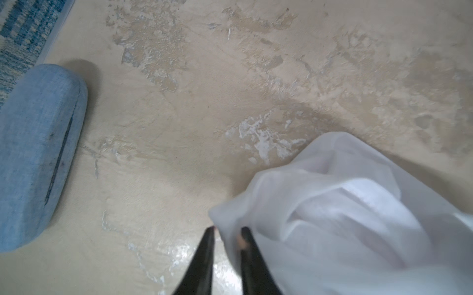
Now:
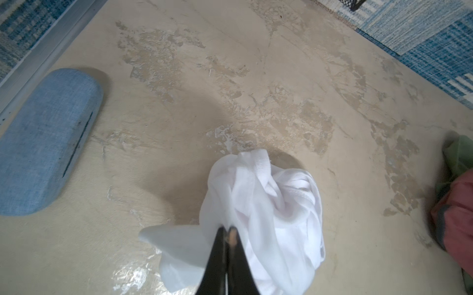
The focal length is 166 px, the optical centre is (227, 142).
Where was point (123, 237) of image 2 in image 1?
[121, 280]
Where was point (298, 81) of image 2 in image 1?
[399, 14]
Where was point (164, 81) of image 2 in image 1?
[163, 60]
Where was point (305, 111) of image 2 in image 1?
[418, 73]
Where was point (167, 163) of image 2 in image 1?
[171, 180]
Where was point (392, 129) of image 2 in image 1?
out of view
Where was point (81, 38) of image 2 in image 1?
[68, 24]
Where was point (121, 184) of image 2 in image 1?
[117, 209]
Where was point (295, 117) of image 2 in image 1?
[393, 87]
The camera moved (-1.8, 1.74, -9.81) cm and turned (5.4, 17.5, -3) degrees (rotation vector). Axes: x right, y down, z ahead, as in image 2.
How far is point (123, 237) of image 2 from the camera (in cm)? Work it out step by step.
In image 1: (121, 280)
Lens distortion: small, but non-square pixels can throw off triangulation
Depth ≈ 20.4 cm
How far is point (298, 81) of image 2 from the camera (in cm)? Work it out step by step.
In image 1: (399, 14)
Lens distortion: small, but non-square pixels can throw off triangulation
Depth ≈ 31.1 cm
